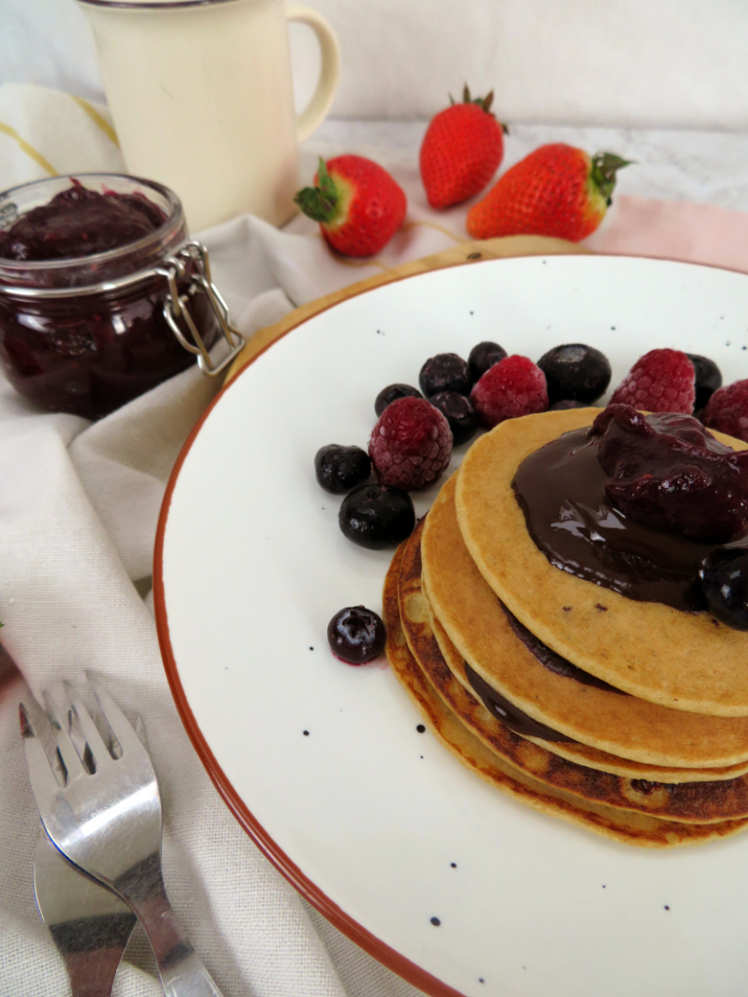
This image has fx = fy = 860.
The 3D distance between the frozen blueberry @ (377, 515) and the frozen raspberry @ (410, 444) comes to 1.8cm.
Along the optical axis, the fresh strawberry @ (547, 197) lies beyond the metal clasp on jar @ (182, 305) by 5.0cm.
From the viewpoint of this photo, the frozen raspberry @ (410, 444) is 17.8cm away.
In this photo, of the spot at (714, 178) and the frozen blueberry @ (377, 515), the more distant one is the spot at (714, 178).
